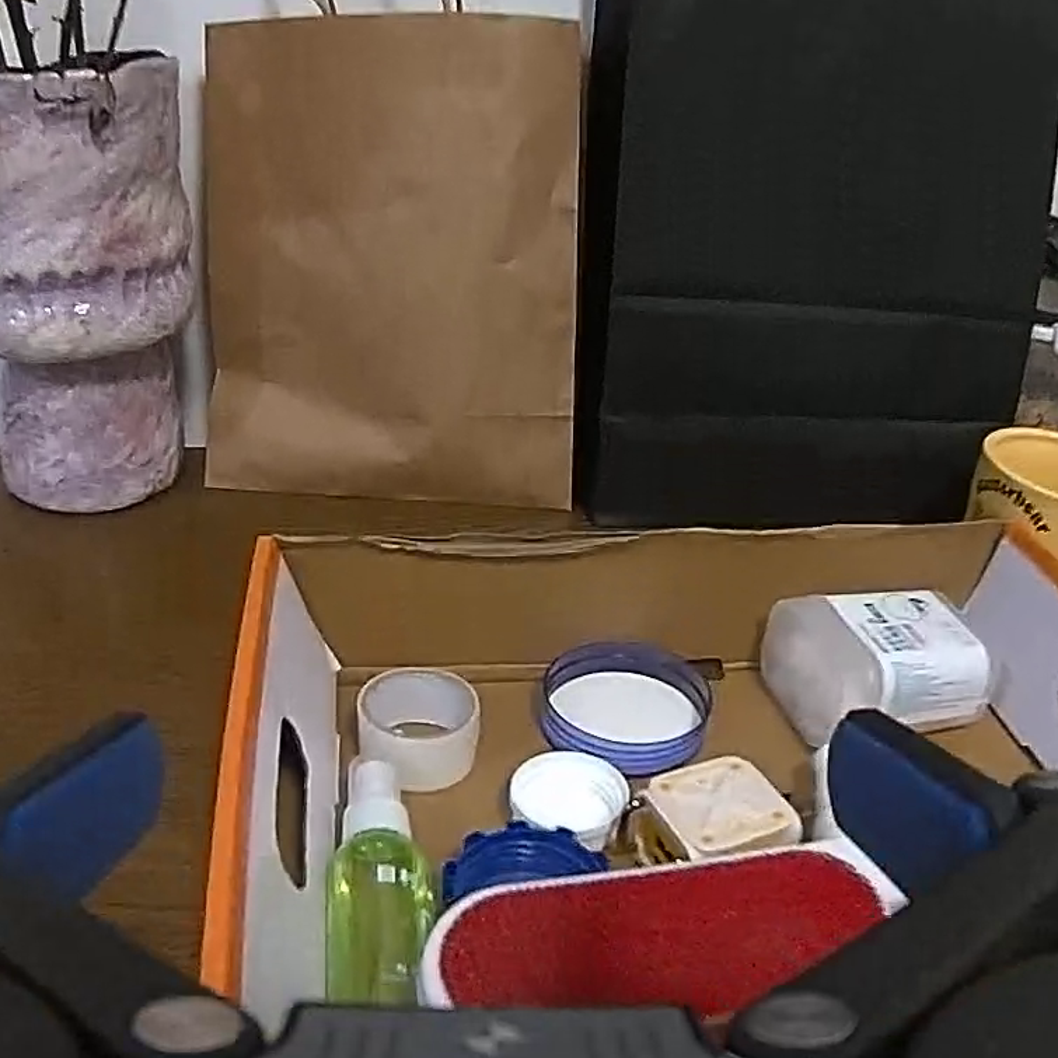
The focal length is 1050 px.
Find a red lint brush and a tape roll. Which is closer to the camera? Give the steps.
Red lint brush: pixel (659, 929), depth ≈ 25.5 cm
Tape roll: pixel (416, 725), depth ≈ 37.2 cm
Depths: 25.5 < 37.2
Answer: red lint brush
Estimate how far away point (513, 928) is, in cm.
24.6
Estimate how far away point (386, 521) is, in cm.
55.6
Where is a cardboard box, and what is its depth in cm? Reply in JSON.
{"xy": [280, 649], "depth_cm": 34.8}
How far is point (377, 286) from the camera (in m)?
0.548
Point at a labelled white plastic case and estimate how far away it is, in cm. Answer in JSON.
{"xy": [876, 664], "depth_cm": 37.6}
